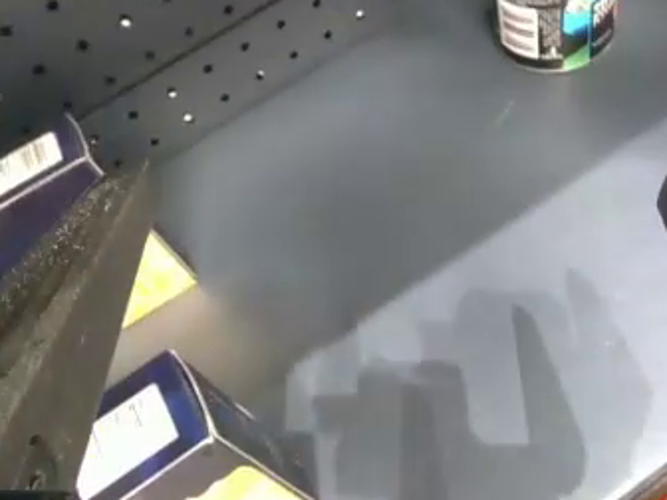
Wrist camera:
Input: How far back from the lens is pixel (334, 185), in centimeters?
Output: 35.0 cm
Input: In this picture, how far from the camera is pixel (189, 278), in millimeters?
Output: 334 mm
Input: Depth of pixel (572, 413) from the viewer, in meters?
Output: 0.257 m
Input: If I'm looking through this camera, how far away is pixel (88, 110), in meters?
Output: 0.348 m
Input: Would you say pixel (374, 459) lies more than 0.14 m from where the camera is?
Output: yes
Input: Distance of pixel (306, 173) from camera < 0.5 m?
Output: yes
